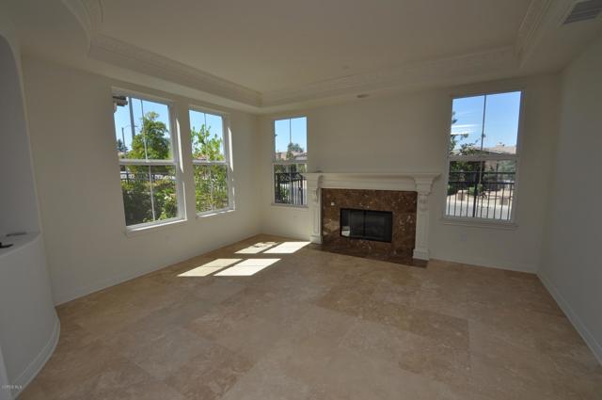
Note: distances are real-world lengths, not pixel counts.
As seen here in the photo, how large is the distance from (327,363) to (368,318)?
2.44 feet

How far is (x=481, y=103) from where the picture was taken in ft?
12.3

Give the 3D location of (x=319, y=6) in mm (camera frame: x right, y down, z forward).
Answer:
(158, -1666, 2264)

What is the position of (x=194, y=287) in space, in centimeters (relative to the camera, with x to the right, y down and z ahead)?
(-134, 110, 332)

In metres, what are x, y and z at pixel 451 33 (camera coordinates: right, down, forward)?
(1.57, -1.74, 2.74)

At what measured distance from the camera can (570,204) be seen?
9.10ft

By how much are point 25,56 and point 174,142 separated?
1.74 m

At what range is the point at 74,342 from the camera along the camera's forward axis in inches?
90.3

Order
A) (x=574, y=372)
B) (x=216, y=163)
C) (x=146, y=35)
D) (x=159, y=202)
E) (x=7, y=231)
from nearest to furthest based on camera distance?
(x=574, y=372) → (x=7, y=231) → (x=146, y=35) → (x=159, y=202) → (x=216, y=163)

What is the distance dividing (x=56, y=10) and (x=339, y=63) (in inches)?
111

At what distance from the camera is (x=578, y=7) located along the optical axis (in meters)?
1.95

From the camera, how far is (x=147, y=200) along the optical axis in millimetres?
3795

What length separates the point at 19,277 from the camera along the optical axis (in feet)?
6.24

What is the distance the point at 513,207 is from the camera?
3.69 m

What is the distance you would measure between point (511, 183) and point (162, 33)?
470 cm

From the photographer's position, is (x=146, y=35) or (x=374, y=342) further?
(x=146, y=35)

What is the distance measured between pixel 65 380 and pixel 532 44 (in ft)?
16.1

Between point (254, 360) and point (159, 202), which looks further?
point (159, 202)

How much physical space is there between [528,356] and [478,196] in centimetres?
240

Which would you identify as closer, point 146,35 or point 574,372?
point 574,372

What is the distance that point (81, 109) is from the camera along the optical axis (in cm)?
301

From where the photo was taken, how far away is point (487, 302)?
287 cm

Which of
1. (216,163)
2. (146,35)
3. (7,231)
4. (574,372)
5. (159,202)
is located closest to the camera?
(574,372)
